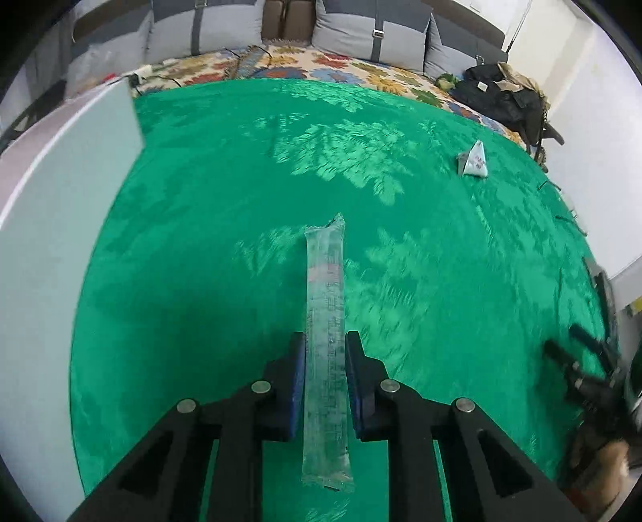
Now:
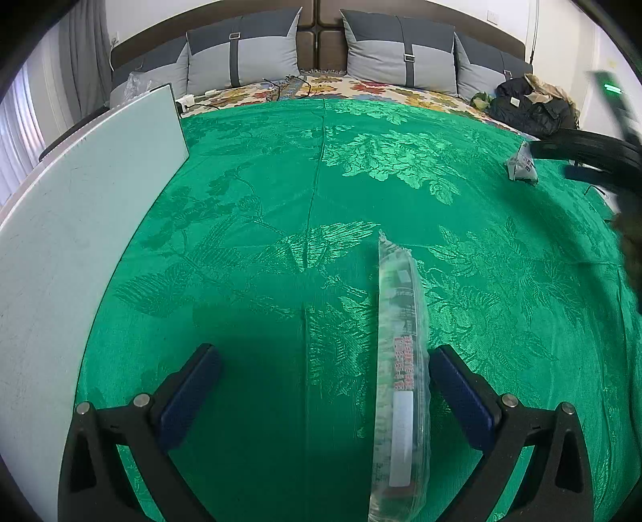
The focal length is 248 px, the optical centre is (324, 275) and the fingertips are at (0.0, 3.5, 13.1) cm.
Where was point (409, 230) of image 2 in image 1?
[349, 231]
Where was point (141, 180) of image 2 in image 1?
[100, 183]
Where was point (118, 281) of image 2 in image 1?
[89, 290]
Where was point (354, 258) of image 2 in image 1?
[298, 263]
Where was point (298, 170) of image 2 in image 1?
[249, 167]
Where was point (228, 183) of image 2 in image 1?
[183, 181]
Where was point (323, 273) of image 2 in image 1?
[271, 278]
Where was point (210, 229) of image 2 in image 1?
[168, 232]
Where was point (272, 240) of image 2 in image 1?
[225, 244]
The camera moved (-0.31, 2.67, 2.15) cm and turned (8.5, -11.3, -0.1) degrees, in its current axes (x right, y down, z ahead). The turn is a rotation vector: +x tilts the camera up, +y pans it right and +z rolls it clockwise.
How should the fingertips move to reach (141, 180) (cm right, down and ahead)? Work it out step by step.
Same point in image 1: (100, 183)
Lens distortion: too large to triangulate
Depth: about 16.4 cm
Right of the camera: about -16.3 cm
Down from the camera: about -8.5 cm
From the fingertips = (right, down, depth) - fingertips = (-16.3, -8.5, 16.4) - (0.0, 3.5, 13.1) = (-16.3, -12.0, 3.3) cm
Is that point where the fingertips would close? no
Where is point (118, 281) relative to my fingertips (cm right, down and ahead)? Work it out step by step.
Same point in image 1: (89, 290)
Lens distortion: too large to triangulate
Depth: about 13.6 cm
Right of the camera: about -15.3 cm
Down from the camera: about 0.4 cm
From the fingertips = (right, down, depth) - fingertips = (-15.3, 0.4, 13.6) - (0.0, 3.5, 13.1) = (-15.3, -3.1, 0.5) cm
Is that point where the fingertips would close? no
